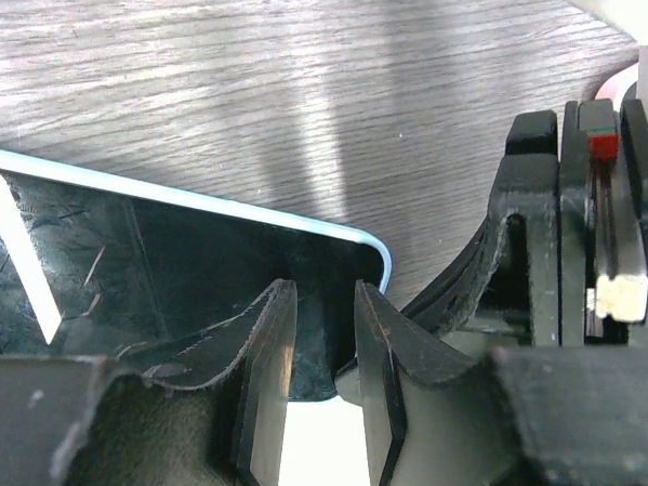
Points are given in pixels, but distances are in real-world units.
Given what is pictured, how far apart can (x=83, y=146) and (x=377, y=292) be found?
101 millimetres

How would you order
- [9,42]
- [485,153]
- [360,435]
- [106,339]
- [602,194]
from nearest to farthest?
[602,194], [9,42], [106,339], [485,153], [360,435]

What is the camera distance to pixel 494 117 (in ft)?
0.559

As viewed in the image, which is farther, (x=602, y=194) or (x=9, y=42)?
(x=9, y=42)

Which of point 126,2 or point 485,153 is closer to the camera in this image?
point 126,2

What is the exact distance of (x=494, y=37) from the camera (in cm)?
16.0

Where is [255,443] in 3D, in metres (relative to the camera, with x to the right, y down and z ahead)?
(-0.012, 0.034, 0.073)

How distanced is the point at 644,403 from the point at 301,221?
5.19 inches

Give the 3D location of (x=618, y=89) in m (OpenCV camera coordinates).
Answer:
(0.122, -0.064, 0.171)

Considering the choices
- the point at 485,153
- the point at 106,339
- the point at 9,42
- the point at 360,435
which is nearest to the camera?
the point at 9,42

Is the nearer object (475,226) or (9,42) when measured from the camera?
(9,42)

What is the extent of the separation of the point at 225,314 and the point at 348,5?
0.117 meters

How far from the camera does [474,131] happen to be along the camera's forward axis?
0.169m

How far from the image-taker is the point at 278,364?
0.105m

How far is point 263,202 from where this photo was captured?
0.502 ft

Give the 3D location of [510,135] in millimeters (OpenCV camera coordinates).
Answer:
(48, -27, 107)

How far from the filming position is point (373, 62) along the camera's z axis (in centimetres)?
15.0

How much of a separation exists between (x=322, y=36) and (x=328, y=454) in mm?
176

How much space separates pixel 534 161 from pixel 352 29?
85mm

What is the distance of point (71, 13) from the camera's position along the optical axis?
0.121 meters

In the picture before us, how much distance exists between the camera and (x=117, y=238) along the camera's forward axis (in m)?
0.141

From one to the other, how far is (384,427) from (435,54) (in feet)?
0.441

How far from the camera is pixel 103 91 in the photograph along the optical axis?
0.129 m
